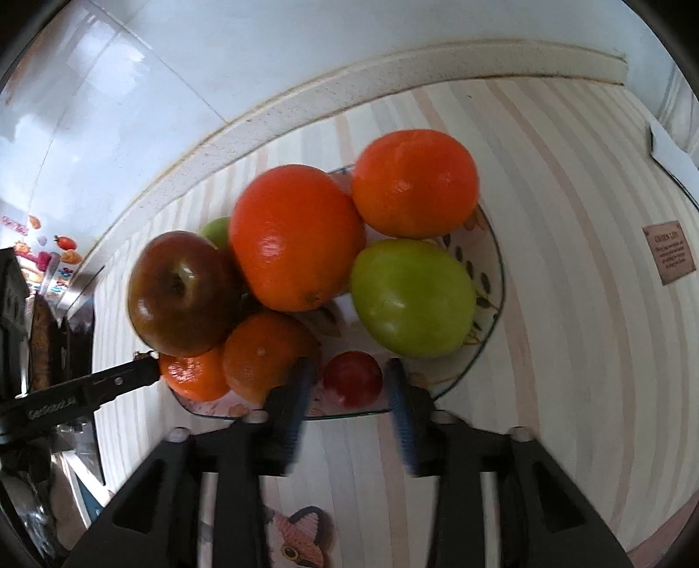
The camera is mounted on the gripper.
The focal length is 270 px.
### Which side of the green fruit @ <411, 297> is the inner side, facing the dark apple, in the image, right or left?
Left.

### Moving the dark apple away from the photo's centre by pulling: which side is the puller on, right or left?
Left.

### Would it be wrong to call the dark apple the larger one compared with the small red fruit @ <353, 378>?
No.

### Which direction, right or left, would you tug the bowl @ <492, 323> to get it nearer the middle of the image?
Left.

